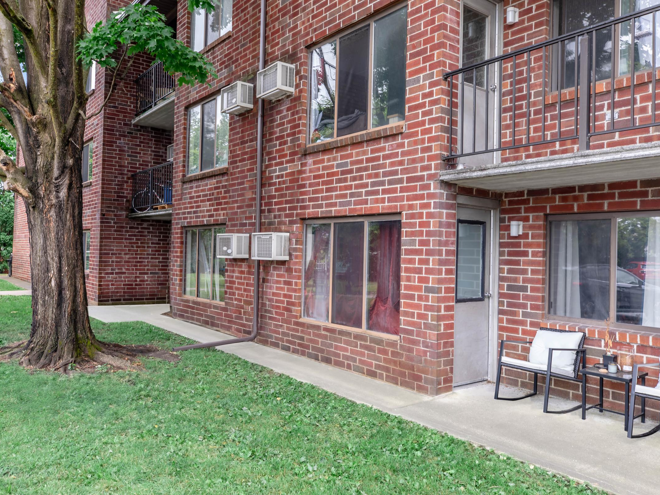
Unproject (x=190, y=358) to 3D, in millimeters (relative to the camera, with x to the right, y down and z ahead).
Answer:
(-1917, 1526, 6895)

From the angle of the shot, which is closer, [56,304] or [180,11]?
[56,304]

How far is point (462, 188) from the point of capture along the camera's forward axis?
5.67 m

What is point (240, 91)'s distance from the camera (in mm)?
8350

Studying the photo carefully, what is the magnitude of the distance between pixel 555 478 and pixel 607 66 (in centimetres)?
406

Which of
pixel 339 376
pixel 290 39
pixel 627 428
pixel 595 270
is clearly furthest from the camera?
pixel 290 39

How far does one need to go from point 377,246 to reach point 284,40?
12.7 ft

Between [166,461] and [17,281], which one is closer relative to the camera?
[166,461]

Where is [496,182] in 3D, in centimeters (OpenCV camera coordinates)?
(173, -68, 526)

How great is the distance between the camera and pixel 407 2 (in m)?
6.03

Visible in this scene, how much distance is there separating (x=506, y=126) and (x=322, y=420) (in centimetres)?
387

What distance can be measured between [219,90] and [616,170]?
24.6 ft

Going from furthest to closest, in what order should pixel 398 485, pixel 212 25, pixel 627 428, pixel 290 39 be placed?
pixel 212 25 > pixel 290 39 > pixel 627 428 > pixel 398 485

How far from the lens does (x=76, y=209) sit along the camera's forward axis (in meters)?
6.59

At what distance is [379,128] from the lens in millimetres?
6191

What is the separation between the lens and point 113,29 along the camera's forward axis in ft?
20.1

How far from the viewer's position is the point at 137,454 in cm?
365

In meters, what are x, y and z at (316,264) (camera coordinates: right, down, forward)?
(-0.20, 0.25, 7.33)

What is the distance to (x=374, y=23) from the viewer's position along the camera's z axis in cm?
651

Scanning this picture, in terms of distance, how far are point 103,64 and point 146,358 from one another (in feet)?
12.5

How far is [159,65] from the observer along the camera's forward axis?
12.7 meters

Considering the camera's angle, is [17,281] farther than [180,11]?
Yes

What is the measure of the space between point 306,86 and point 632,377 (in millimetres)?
5635
